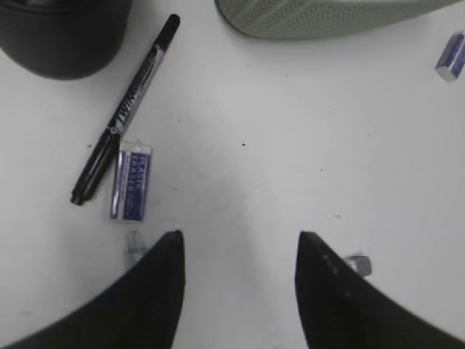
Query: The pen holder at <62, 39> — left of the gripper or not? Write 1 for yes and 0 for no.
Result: 1
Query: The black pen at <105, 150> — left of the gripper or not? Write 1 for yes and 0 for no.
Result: 1
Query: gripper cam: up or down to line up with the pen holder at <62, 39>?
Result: Up
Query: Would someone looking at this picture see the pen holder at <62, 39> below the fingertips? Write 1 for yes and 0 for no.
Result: 0
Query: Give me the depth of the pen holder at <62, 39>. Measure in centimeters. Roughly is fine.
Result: ~16 cm
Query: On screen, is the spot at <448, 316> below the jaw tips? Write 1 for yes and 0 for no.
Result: 1
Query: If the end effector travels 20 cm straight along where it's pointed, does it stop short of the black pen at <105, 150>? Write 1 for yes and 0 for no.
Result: 0
